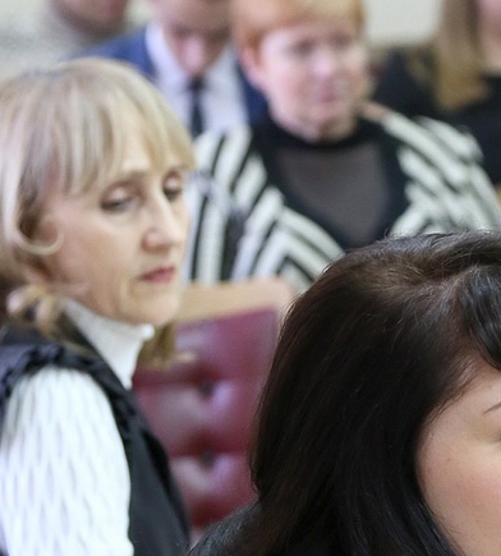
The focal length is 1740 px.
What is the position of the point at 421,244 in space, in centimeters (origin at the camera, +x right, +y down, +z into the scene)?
(12, -2, 127)

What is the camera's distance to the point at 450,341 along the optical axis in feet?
3.92

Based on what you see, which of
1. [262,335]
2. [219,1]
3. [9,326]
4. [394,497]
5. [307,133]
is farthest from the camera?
[219,1]

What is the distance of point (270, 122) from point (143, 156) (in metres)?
1.54

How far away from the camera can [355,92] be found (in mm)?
3668

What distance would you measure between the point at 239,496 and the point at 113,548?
85cm

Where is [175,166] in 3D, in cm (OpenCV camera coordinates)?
(-10, -14, 224)

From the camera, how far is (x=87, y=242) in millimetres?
2134

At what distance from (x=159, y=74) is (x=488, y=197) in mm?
1677

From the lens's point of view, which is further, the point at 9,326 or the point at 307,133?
the point at 307,133

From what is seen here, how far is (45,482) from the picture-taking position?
1.89m

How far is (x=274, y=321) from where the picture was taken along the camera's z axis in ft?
9.05

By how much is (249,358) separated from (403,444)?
5.06 feet

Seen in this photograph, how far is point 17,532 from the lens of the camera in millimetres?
1889

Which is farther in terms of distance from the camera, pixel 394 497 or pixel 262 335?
pixel 262 335

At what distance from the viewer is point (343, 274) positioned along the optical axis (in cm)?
125

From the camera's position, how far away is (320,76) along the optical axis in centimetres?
360

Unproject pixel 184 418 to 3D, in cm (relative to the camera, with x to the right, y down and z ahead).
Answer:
(-10, 22, 273)

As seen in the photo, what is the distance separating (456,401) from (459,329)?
0.17 ft

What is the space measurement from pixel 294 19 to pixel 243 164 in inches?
12.9

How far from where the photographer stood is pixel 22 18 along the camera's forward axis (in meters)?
6.25

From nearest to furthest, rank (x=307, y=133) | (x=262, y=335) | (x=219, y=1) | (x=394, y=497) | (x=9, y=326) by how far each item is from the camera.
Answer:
(x=394, y=497), (x=9, y=326), (x=262, y=335), (x=307, y=133), (x=219, y=1)

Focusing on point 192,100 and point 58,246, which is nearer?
point 58,246
